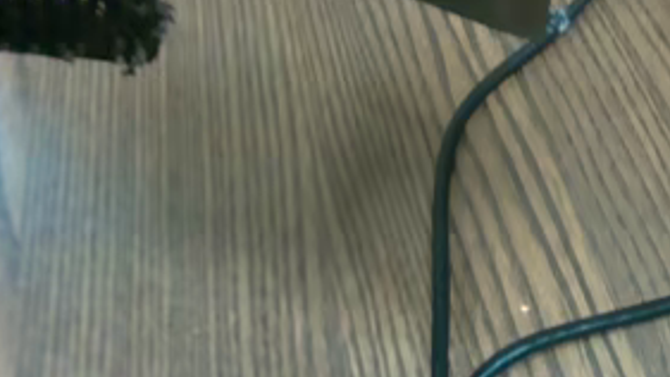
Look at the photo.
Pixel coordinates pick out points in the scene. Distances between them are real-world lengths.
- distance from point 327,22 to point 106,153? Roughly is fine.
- 88 millimetres
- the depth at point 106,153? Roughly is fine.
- 263 millimetres
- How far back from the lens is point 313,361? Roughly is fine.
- 205 millimetres
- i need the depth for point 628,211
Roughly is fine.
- 211 millimetres
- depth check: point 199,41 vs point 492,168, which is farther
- Point 199,41
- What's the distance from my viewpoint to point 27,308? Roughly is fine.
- 233 millimetres
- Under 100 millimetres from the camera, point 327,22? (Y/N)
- N
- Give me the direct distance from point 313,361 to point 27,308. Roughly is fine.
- 88 millimetres
